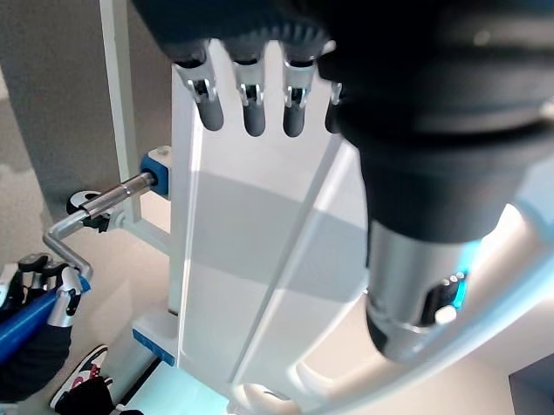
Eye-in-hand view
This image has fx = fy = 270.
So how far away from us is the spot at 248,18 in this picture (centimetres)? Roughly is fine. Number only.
7

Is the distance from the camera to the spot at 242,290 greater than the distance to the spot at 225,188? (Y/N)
Y

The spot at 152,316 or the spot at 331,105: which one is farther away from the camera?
spot at 152,316

